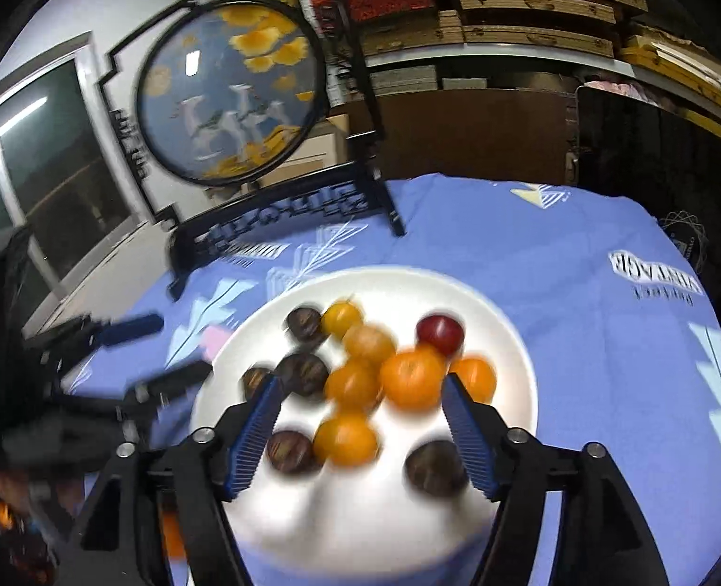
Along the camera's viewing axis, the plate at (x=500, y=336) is 20 cm out.
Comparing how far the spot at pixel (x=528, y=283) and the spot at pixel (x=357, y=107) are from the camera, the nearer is the spot at pixel (x=528, y=283).
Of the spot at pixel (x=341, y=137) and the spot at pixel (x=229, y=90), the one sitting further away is the spot at pixel (x=341, y=137).
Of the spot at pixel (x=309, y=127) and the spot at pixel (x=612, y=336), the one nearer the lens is the spot at pixel (x=612, y=336).
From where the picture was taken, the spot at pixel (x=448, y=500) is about 14 cm away.
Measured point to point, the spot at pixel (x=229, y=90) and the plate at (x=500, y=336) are 44 cm apart.
